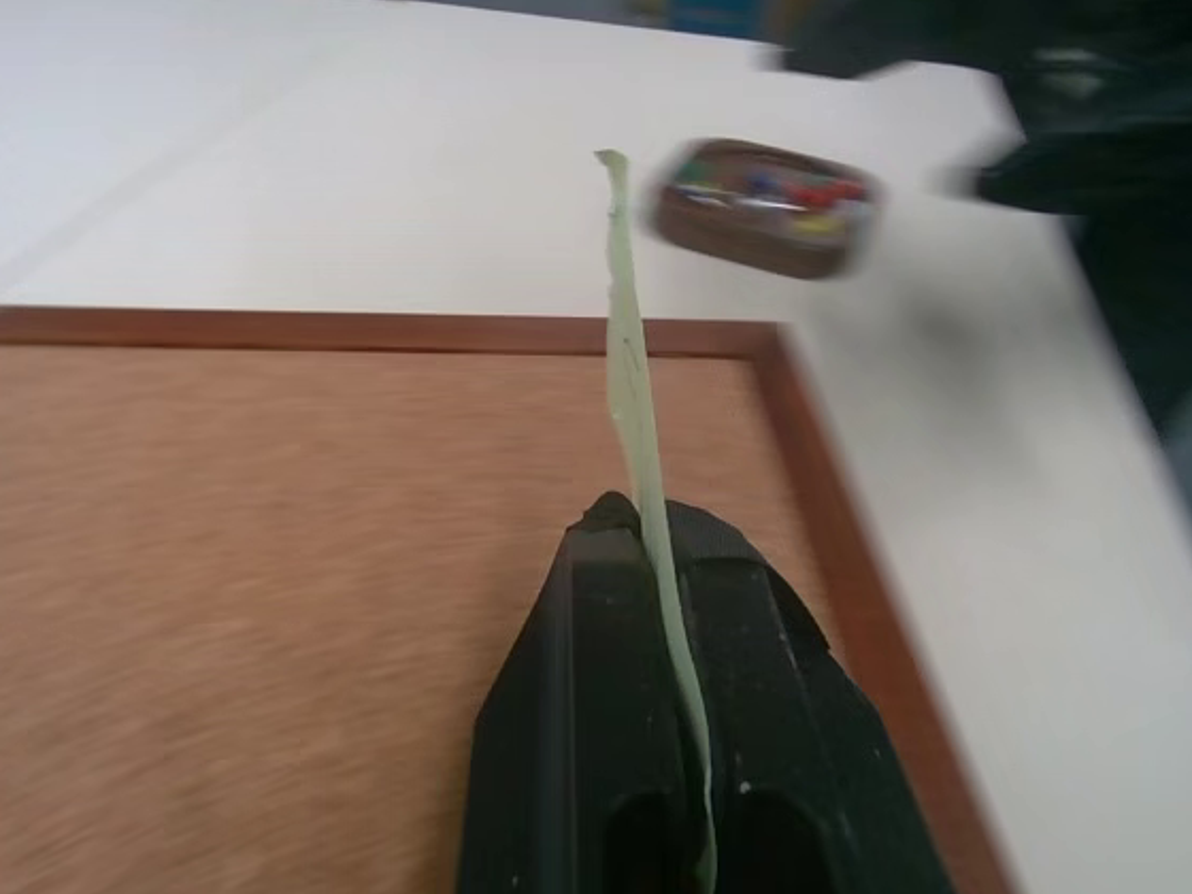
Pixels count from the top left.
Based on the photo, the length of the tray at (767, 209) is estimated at 0.087 metres.
